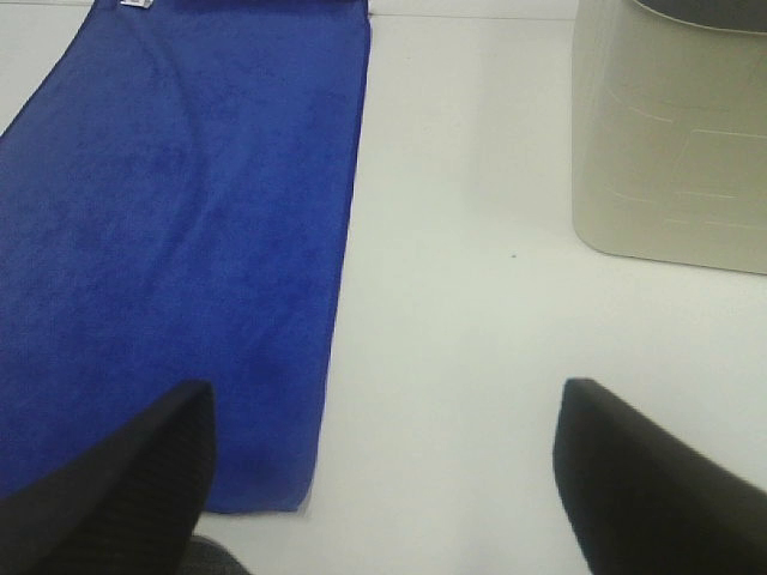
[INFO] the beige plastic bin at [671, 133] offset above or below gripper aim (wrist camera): 1.8 cm up
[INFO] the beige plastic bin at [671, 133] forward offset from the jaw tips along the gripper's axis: 25.7 cm
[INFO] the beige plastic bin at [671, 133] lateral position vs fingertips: 17.5 cm right
